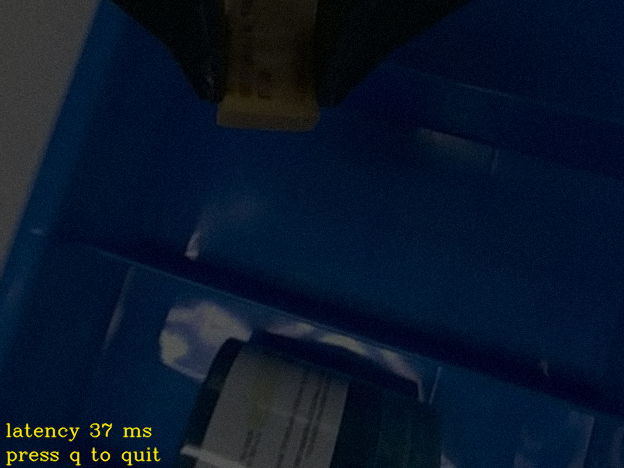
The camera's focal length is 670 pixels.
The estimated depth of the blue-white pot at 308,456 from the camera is 190 mm.
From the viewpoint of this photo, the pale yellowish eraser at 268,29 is 137 mm away.
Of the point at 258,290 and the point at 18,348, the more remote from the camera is the point at 258,290.
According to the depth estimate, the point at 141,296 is 261 mm from the camera.
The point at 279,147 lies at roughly 265 mm from the camera.
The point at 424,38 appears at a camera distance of 265 mm.
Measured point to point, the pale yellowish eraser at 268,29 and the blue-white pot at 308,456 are 117 mm apart.
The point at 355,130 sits 263 mm from the camera.
